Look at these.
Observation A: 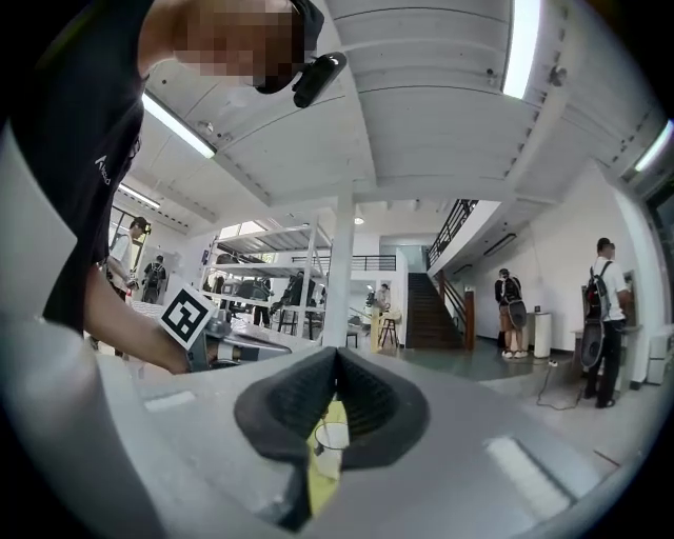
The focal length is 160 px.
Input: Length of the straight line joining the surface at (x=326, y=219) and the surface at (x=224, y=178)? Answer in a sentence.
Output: They're about 3.20 m apart.
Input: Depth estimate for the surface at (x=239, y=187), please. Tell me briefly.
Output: Depth: 2.49 m.
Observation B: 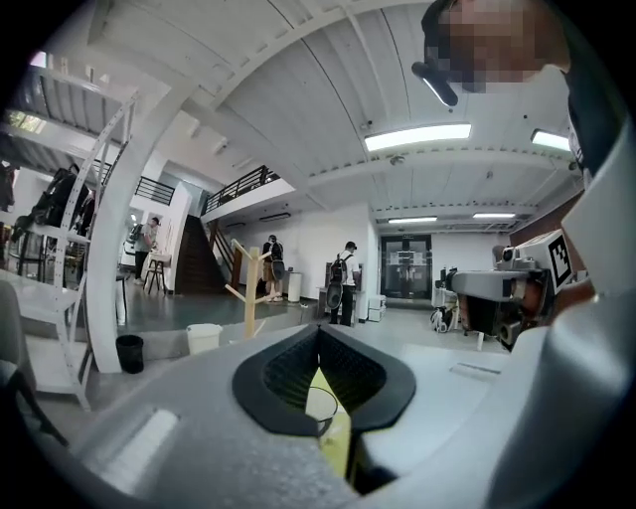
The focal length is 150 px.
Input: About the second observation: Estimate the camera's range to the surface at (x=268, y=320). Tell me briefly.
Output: Depth: 2.18 m.
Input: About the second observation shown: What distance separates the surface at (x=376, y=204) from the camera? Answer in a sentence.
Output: That's 3.78 m.
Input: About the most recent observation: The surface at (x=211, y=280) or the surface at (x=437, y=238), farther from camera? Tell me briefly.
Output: Farther: the surface at (x=437, y=238)
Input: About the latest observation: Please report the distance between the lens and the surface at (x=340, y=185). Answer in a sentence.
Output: I'd estimate 3.12 m.
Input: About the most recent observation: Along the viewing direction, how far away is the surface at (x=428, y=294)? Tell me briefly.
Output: 4.61 m, roughly.
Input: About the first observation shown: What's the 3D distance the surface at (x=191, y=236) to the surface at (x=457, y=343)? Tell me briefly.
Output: About 7.91 m, straight-line.
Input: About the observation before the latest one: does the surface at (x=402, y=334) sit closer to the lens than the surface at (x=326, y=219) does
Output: yes
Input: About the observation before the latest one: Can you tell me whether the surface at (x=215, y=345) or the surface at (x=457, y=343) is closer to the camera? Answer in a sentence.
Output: The surface at (x=215, y=345) is closest.
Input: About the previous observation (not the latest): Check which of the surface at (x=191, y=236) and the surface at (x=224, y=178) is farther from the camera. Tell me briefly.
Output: The surface at (x=191, y=236), I'd say.
